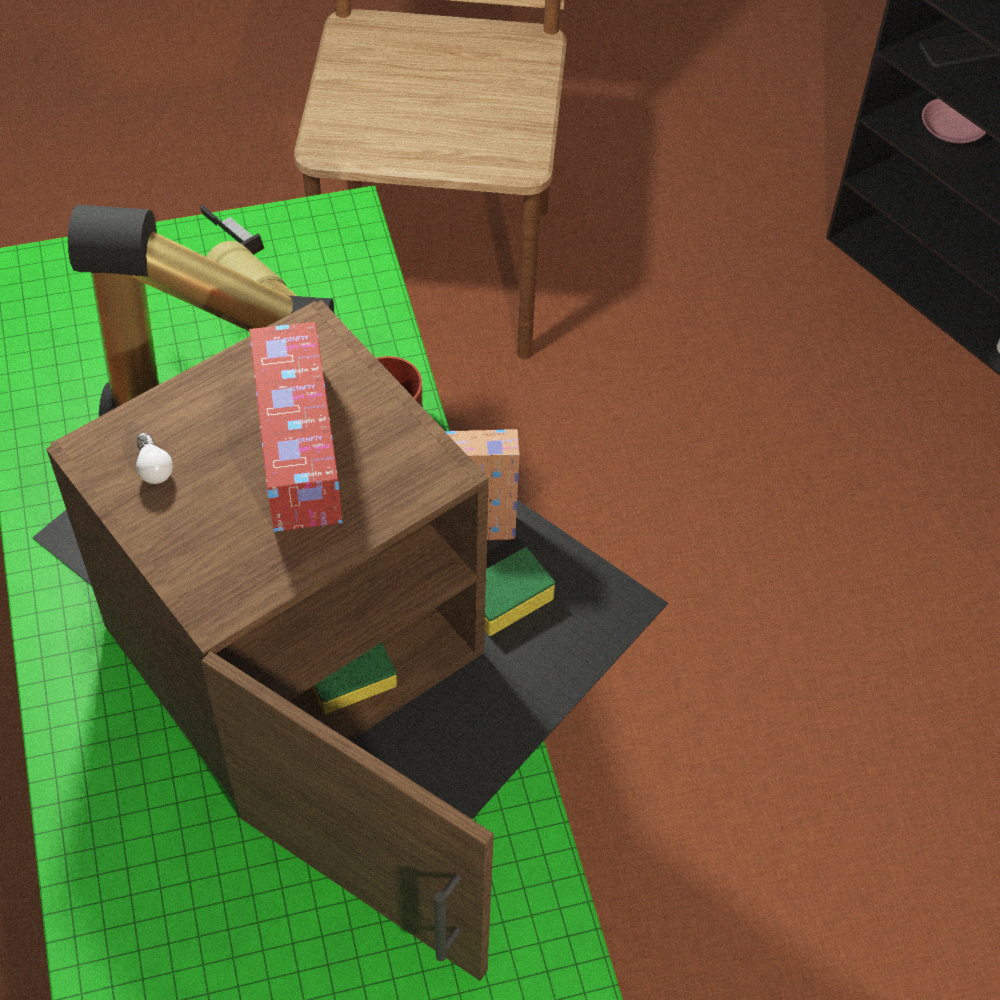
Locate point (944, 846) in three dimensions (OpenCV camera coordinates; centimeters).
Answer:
(69.8, 54.4, 263.1)

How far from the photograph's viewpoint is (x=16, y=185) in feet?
11.231

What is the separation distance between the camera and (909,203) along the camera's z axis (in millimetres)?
3217

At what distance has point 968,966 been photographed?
2.520 meters

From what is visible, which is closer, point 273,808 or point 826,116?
point 273,808

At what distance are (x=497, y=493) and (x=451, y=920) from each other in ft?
1.807

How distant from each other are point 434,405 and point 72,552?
0.509 m

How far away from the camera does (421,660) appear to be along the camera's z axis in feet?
6.567

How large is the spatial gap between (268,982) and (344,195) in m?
1.180

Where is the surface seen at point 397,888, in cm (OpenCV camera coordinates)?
(-10.6, 40.2, 173.3)

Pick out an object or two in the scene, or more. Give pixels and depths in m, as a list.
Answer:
- sponge (515, 590): 2.030 m

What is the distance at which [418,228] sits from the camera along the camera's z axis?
11.082ft

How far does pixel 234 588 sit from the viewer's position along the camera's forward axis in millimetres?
1647

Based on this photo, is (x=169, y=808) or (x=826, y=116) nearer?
(x=169, y=808)

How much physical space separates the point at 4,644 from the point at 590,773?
3.282ft

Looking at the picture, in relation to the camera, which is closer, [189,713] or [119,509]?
[119,509]

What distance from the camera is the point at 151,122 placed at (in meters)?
3.539

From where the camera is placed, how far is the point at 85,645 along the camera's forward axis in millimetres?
2022
